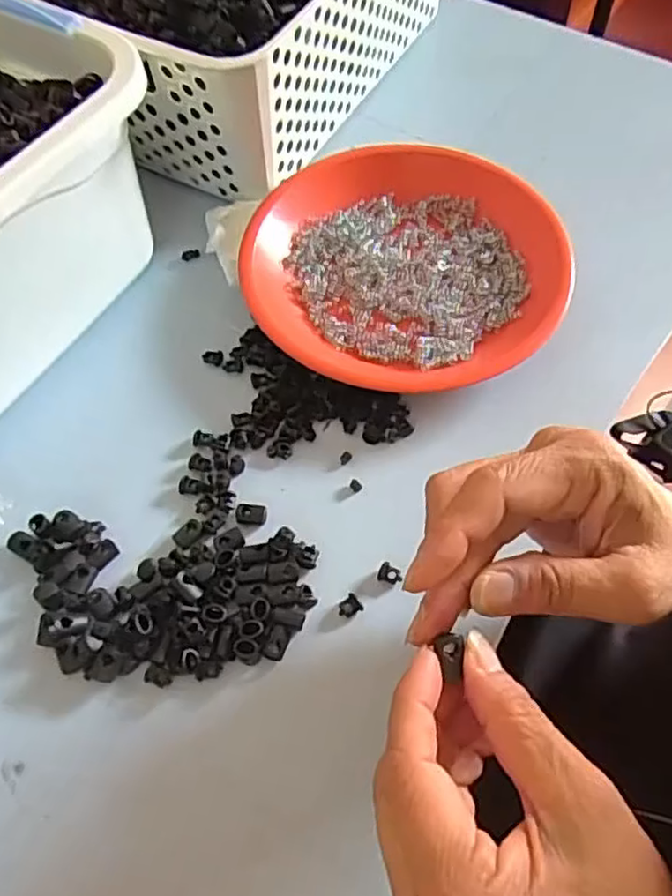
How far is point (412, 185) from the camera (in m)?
0.399
